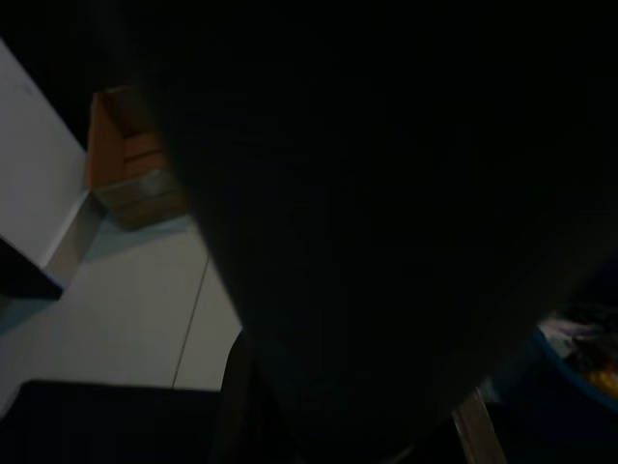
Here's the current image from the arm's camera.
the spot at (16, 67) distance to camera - 85.0 cm.
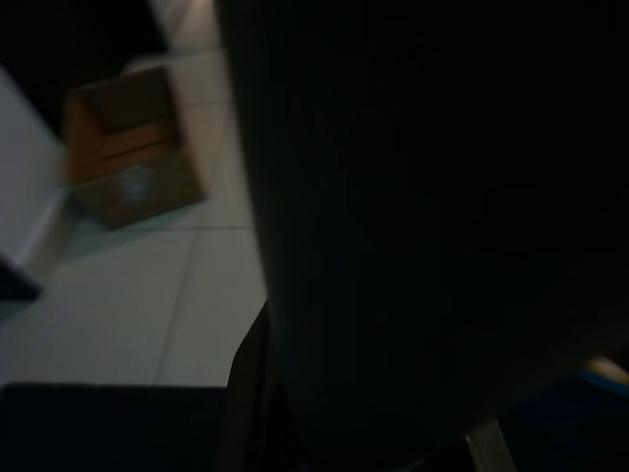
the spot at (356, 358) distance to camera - 6.7 cm.
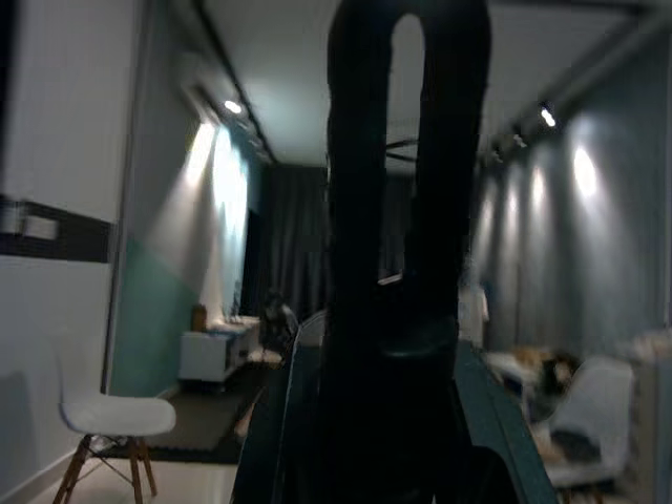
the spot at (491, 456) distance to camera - 6.4 cm.
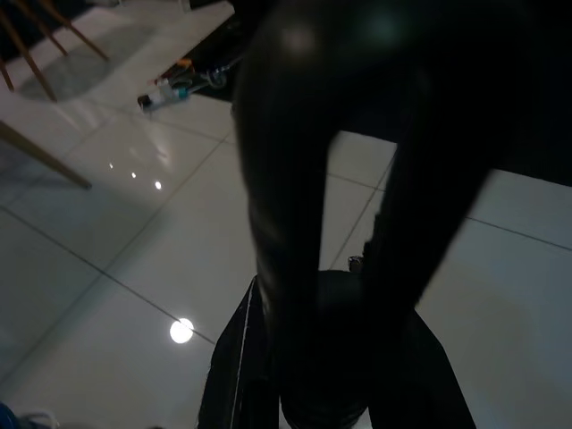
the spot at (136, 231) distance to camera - 105.6 cm.
